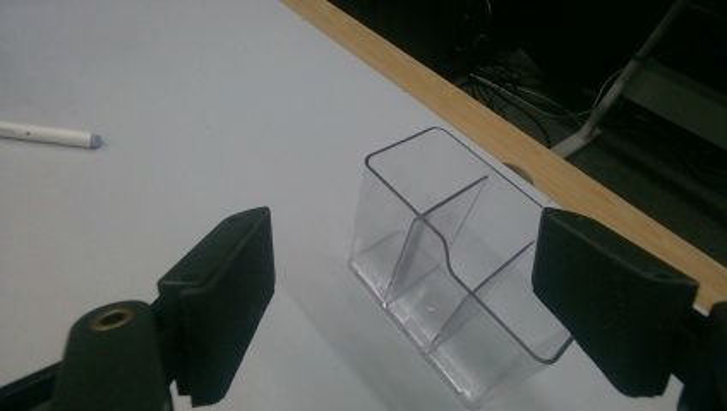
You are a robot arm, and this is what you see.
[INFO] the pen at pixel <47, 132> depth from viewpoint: 12 in
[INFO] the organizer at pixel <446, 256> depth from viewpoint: 7 in
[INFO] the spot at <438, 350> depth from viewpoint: 9 in
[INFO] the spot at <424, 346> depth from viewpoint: 9 in
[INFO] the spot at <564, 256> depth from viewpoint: 3 in
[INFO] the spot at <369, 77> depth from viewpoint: 17 in
